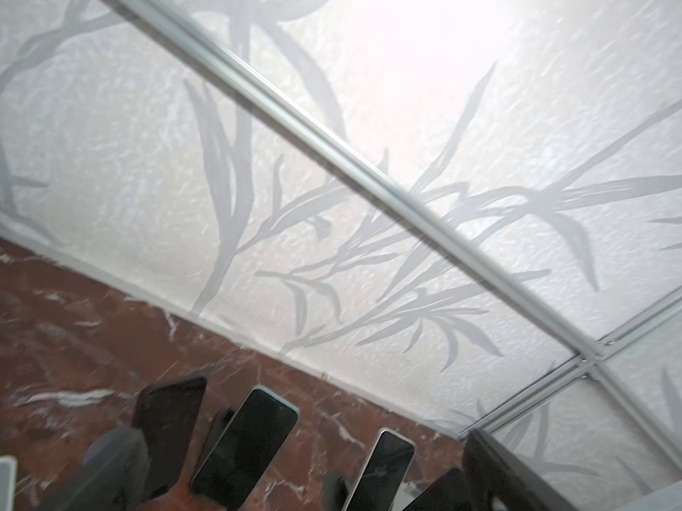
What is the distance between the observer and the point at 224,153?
47.2 cm

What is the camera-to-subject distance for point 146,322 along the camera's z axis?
499mm

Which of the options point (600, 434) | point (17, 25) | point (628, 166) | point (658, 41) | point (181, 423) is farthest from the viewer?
point (600, 434)

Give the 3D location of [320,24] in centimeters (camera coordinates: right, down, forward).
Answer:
(-2.9, -27.5, 41.7)

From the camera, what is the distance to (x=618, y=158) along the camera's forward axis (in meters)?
0.58

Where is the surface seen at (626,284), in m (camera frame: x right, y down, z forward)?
(0.580, 0.058, 0.731)

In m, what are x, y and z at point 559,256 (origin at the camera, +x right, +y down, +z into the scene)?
(0.414, 0.003, 0.670)

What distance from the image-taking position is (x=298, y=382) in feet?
2.09

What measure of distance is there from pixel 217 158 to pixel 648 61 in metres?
0.62

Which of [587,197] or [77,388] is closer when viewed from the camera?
[77,388]

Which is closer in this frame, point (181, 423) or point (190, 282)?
point (181, 423)

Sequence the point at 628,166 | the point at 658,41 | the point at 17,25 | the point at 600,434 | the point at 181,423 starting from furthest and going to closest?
the point at 600,434 > the point at 628,166 > the point at 658,41 > the point at 17,25 > the point at 181,423

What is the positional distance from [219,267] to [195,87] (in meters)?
0.28

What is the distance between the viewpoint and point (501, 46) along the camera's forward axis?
18.41 inches

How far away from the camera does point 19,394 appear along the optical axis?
1.072ft

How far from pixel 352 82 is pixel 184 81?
9.00 inches

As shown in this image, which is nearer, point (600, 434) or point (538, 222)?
point (538, 222)

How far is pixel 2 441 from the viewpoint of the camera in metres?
0.29

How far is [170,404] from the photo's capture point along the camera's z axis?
302 mm

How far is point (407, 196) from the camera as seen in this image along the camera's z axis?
0.51m

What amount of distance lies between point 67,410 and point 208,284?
0.903 ft

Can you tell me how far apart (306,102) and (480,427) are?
89.8 centimetres

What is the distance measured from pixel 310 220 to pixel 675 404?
776 mm
